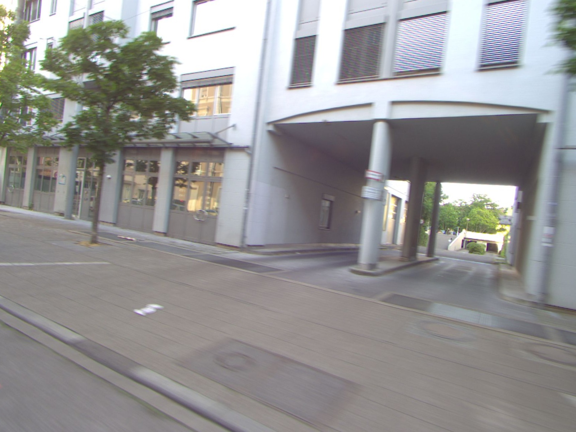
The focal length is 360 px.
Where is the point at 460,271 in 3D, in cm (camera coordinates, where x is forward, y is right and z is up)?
(1435, 695, -216)

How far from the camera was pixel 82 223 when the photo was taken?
15535 mm

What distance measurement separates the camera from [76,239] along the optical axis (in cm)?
1018

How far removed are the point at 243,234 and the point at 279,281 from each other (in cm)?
462

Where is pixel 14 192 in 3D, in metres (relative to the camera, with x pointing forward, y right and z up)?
(22.35, -17.27, 1.43)

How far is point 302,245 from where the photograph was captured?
15290 millimetres

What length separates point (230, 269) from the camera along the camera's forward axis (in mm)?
8243

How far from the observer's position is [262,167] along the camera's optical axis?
1218 centimetres

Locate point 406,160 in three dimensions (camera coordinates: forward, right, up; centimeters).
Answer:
(1541, 512, 230)

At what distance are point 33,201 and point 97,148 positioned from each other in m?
14.4

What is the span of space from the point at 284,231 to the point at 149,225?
223 inches

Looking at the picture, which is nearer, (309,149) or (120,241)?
(120,241)

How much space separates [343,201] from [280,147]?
6834mm

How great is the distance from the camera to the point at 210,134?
13228 mm

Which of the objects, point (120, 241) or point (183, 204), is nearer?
point (120, 241)

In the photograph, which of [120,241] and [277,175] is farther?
[277,175]

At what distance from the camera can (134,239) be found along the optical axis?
1169 cm

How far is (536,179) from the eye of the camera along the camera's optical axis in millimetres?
10382

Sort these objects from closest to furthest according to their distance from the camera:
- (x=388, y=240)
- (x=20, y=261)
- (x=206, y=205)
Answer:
(x=20, y=261)
(x=206, y=205)
(x=388, y=240)

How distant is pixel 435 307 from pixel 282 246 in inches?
306

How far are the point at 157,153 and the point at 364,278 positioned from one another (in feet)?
32.6

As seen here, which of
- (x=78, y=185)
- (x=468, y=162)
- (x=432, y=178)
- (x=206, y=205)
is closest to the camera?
(x=206, y=205)

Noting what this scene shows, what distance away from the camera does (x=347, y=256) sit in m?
14.8
